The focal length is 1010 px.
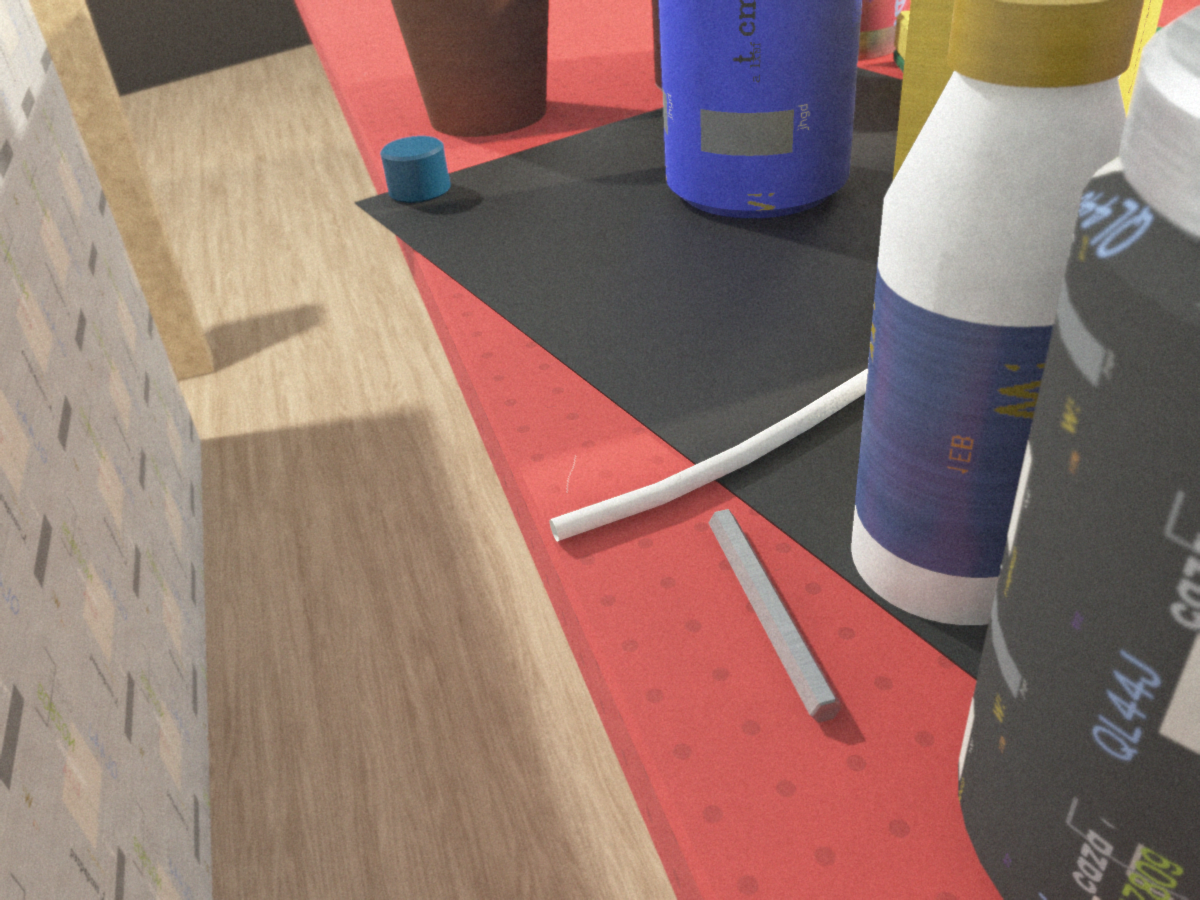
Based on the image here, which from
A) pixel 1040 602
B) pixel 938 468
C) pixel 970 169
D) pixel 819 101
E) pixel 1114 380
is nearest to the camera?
pixel 1114 380

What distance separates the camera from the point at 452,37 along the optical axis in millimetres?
484

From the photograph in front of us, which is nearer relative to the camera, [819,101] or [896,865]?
[896,865]

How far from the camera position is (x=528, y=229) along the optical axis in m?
0.421

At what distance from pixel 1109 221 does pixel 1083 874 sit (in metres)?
0.097

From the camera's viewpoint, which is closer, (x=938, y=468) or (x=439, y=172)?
(x=938, y=468)

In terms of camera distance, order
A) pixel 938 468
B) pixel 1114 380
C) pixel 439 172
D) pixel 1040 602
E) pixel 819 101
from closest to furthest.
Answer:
1. pixel 1114 380
2. pixel 1040 602
3. pixel 938 468
4. pixel 819 101
5. pixel 439 172

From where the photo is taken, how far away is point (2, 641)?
66.7 cm

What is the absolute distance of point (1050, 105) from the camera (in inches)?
6.66

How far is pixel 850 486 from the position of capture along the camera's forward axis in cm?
27.2

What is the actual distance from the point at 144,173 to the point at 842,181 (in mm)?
1514

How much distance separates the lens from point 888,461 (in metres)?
0.218

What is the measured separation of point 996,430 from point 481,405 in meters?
0.173

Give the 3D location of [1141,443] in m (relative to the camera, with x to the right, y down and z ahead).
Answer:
(0.061, -0.001, 0.114)

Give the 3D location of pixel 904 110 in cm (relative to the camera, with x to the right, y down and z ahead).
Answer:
(10.0, -11.1, 33.1)

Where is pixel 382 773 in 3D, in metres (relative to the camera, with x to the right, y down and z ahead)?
(-0.238, 0.354, 1.106)

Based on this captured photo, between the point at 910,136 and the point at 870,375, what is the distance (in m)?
0.153

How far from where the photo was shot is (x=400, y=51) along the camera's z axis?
2.174ft

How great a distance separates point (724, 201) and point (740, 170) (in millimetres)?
15

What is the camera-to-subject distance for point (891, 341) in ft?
0.667

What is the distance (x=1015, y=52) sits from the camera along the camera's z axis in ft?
0.543

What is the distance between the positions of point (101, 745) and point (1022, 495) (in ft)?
2.726
